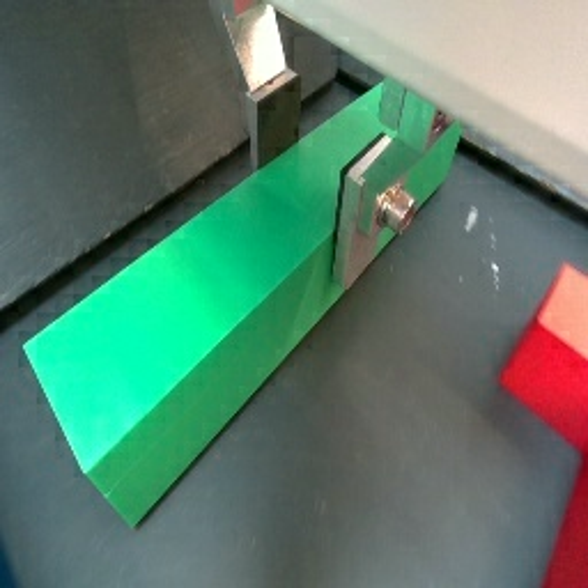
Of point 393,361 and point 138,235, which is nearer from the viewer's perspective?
point 393,361

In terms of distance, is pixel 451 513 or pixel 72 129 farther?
pixel 72 129

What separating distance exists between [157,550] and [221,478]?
2.5 centimetres

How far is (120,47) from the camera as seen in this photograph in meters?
0.170

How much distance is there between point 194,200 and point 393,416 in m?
0.130

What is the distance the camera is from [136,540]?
11.1cm

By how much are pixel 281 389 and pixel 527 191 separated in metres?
0.172

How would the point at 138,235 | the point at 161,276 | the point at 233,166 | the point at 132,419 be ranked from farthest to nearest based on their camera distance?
the point at 233,166 → the point at 138,235 → the point at 161,276 → the point at 132,419

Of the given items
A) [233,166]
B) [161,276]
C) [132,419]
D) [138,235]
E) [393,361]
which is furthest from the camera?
[233,166]

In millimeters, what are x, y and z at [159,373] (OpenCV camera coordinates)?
(-38, 17, 106)

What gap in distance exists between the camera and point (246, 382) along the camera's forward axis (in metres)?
0.140

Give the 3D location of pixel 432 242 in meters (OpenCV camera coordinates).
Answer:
(0.074, -0.021, 0.183)

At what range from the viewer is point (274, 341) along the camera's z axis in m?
0.143

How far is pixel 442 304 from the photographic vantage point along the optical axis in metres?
0.163

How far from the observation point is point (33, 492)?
0.386ft

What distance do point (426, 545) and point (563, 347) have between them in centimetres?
6.7

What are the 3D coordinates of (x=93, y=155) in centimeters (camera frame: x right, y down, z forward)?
(-8.9, -4.9, 16.3)

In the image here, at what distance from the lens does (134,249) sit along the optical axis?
0.174m

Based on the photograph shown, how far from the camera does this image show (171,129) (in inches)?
7.23

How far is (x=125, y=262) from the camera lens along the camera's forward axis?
0.169 metres

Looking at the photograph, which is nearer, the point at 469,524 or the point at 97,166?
the point at 469,524

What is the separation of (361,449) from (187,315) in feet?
0.231

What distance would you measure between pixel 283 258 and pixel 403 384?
0.060 metres
